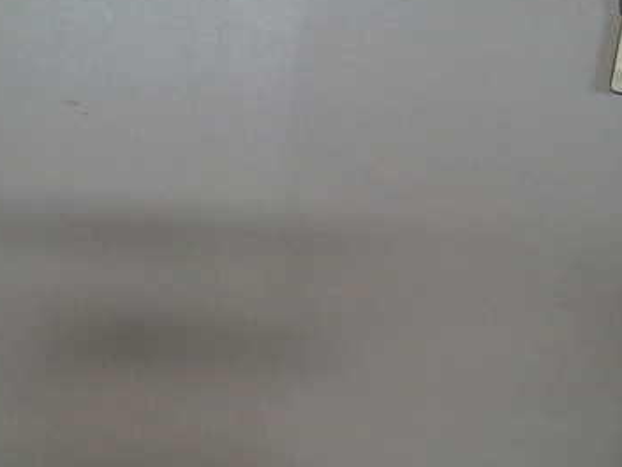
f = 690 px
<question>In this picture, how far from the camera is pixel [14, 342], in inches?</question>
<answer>20 inches</answer>
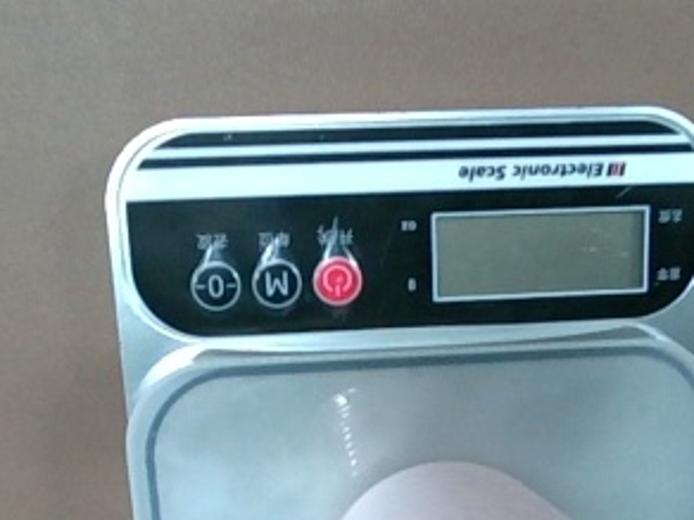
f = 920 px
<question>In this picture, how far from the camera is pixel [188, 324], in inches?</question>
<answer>9 inches</answer>
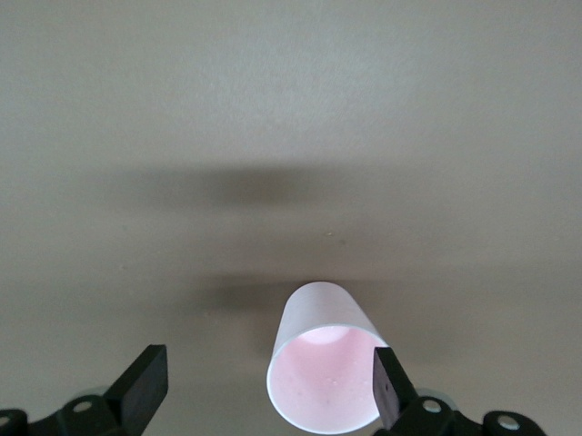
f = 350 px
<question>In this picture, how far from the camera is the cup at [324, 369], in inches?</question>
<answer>10 inches</answer>
